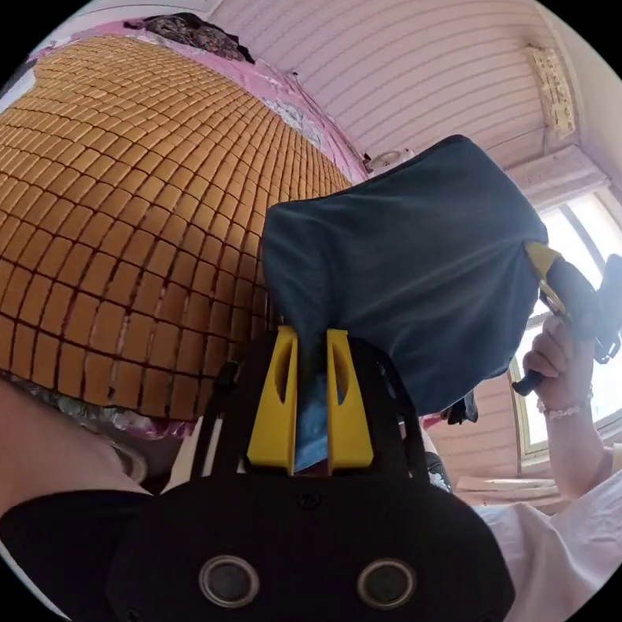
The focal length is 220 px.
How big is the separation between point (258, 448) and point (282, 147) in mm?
675

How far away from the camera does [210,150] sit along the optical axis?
0.304m

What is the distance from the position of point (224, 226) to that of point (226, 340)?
15.8 cm

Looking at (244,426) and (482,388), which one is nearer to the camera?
(244,426)

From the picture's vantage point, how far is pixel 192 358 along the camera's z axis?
192 millimetres

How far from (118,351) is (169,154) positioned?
0.278 metres

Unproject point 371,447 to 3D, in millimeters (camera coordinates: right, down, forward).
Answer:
(19, 43, 60)

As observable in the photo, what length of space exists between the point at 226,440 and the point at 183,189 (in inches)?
12.16

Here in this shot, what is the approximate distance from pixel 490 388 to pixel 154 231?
2.180 metres

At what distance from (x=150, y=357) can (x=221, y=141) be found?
0.404 m

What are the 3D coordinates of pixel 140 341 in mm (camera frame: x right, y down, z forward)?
(-151, 24, 160)

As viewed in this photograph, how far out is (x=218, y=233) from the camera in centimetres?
26.7

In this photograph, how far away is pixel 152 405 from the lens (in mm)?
150

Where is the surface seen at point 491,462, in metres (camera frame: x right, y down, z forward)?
(1.487, 1.220, 1.157)

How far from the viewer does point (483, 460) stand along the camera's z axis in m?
1.205

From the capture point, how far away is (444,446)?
4.773 ft

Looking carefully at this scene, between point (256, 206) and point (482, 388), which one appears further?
point (482, 388)

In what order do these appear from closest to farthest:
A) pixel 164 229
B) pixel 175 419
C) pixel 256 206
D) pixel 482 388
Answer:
pixel 175 419, pixel 164 229, pixel 256 206, pixel 482 388

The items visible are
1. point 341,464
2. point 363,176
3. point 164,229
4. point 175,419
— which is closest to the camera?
point 341,464

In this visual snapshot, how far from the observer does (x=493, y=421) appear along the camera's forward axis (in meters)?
1.293

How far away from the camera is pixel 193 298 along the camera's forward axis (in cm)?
21.3

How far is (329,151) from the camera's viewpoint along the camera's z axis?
2.792 ft
